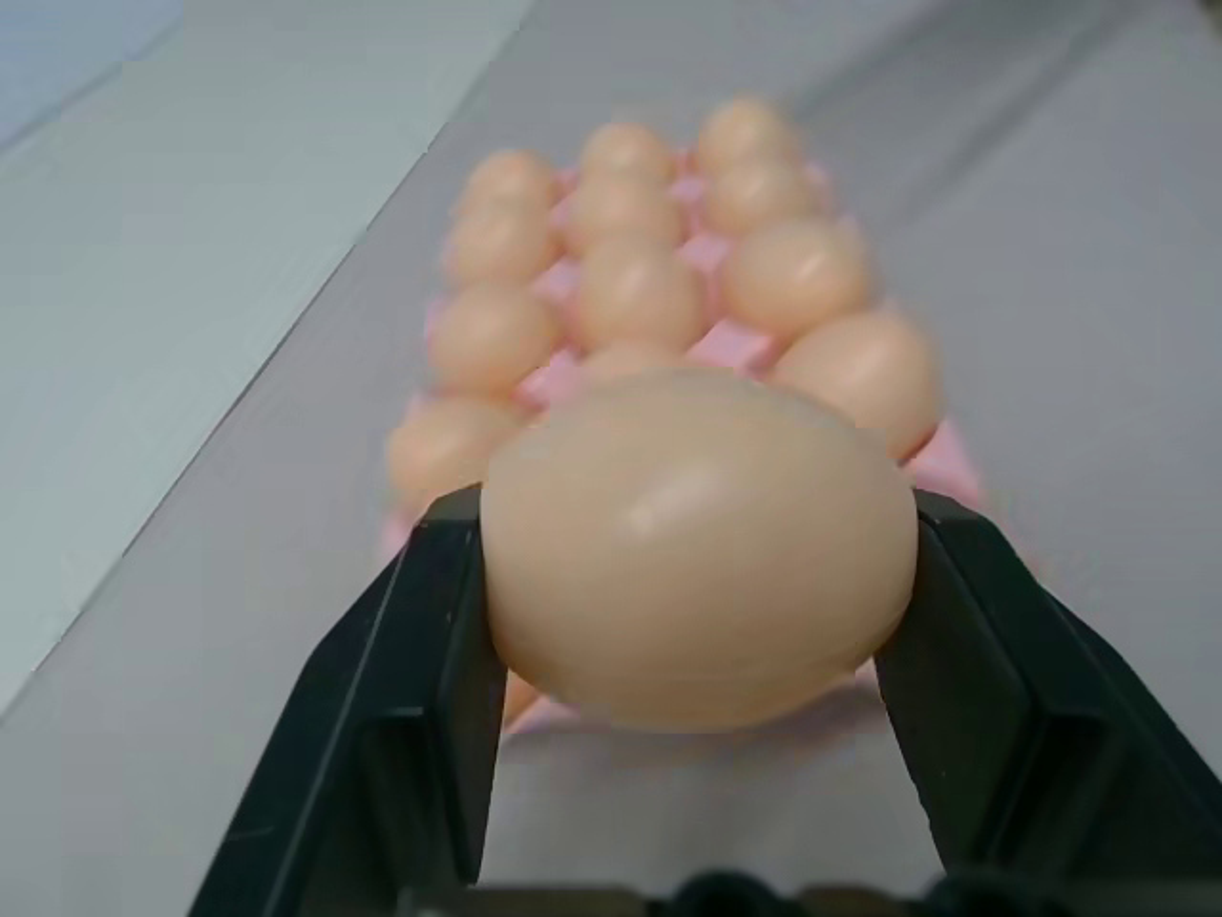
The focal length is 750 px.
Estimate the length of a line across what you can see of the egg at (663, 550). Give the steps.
Real size ≈ 4.6 cm
Opposite edges: (484, 550), (917, 550)
Apparent size = 917 - 484 = 433 px
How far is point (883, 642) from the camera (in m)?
0.082
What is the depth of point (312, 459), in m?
0.254
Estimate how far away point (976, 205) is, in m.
0.271
